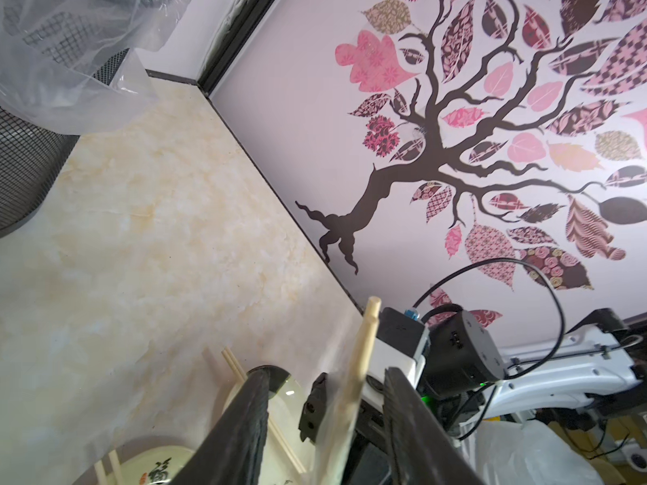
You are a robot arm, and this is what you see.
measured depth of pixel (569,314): 612 mm
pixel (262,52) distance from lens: 663 mm
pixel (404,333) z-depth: 170 mm
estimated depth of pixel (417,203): 649 mm
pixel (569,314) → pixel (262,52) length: 924 mm
